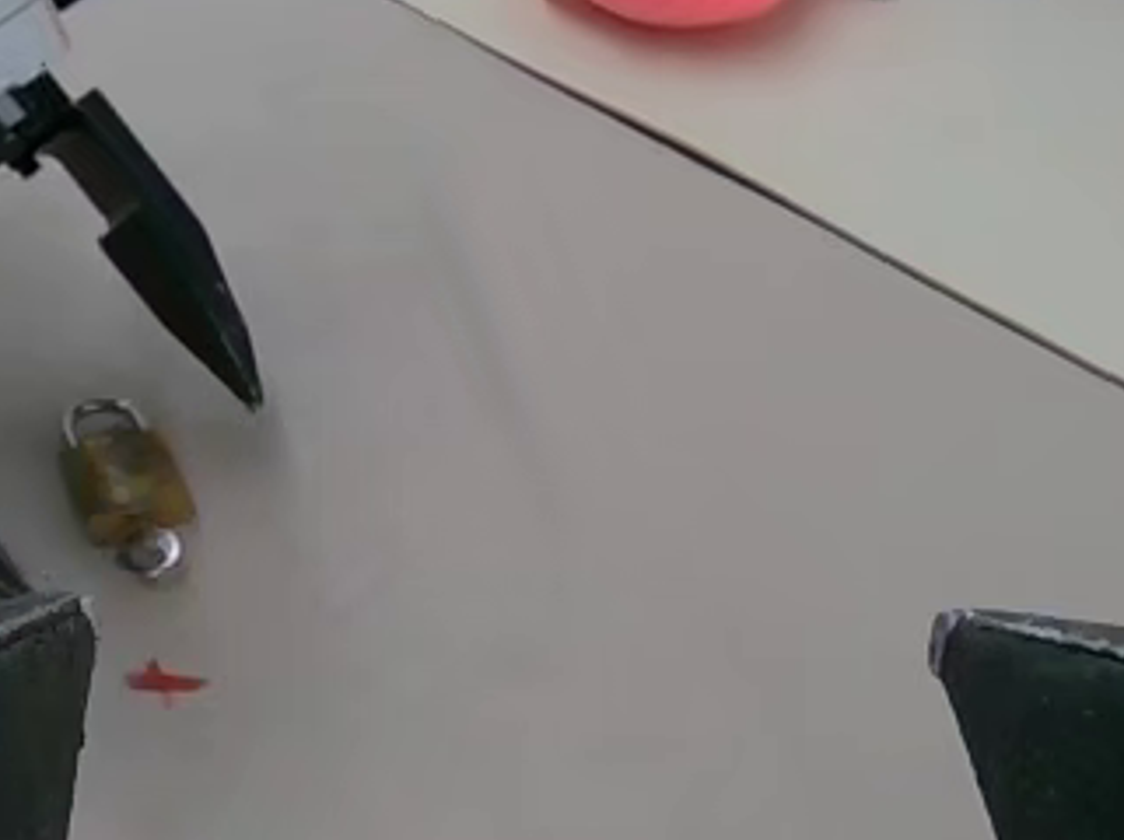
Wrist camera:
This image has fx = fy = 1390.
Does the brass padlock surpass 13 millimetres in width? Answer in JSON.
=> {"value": true}
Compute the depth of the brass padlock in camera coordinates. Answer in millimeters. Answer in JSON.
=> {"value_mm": 308}
